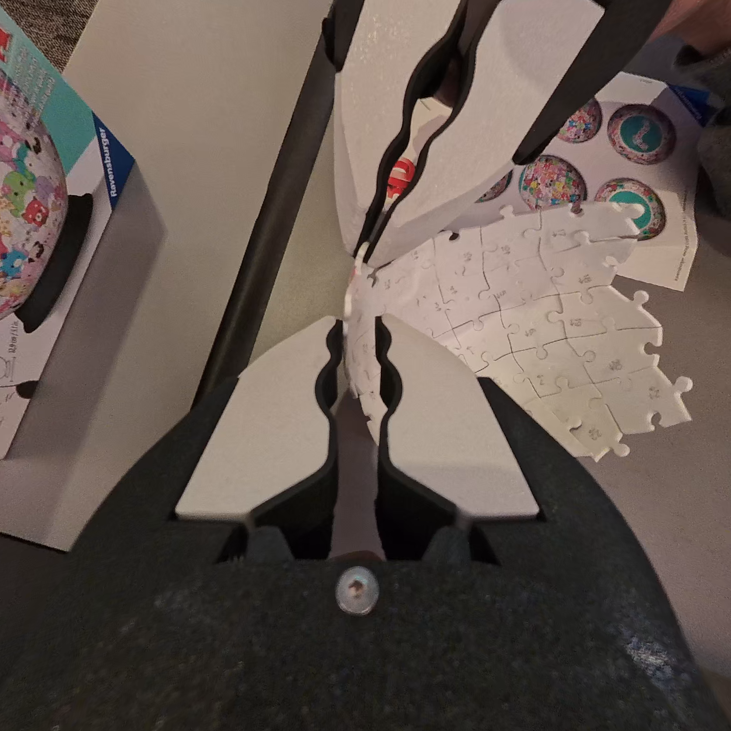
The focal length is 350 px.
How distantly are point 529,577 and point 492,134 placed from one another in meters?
0.112

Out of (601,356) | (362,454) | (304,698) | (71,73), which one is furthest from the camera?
(71,73)

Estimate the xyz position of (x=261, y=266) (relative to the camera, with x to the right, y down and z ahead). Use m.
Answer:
(-0.064, -0.062, 0.210)

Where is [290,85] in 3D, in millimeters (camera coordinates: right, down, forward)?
(-51, -190, 225)

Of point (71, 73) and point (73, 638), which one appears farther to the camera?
point (71, 73)

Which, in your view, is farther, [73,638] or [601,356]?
[601,356]

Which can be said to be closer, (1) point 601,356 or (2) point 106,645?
(2) point 106,645

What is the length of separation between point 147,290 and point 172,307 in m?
0.019

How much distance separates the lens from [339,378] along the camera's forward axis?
8.07 inches

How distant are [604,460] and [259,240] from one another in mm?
238

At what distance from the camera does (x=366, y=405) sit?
0.143m

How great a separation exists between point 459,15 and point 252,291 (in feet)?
0.520

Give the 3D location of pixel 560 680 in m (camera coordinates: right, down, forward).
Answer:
(0.023, 0.037, 0.044)

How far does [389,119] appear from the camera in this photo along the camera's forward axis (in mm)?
105

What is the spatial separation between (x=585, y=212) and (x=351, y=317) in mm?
109

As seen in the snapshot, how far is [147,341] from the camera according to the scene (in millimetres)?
203

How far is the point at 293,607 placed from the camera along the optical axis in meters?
0.049

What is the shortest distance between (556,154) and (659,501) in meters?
0.216

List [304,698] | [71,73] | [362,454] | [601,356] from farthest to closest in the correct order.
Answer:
1. [71,73]
2. [362,454]
3. [601,356]
4. [304,698]

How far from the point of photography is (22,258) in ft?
0.550

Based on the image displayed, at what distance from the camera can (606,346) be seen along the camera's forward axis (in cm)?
16.1

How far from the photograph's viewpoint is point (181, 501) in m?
0.066

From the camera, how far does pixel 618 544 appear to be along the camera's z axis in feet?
0.199
